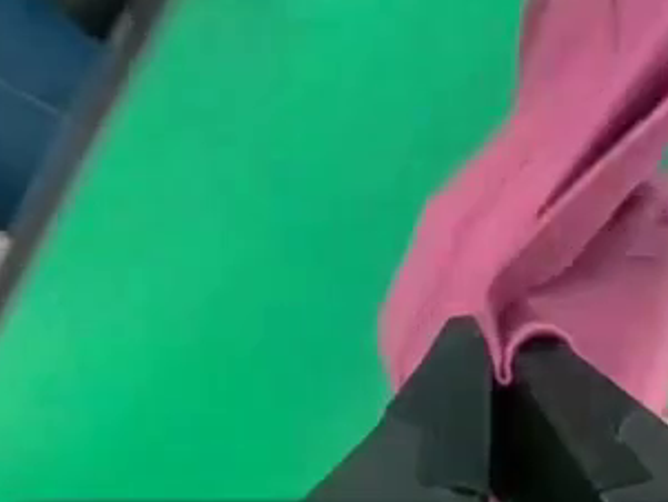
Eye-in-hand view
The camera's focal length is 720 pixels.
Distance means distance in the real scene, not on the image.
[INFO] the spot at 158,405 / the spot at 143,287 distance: 5.6 centimeters
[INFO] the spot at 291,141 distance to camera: 33.2 centimeters
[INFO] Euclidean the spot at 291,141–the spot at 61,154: 12.0 centimeters
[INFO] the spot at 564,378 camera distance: 8.0 centimeters
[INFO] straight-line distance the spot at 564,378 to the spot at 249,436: 27.3 centimeters
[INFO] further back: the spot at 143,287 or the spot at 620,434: the spot at 143,287
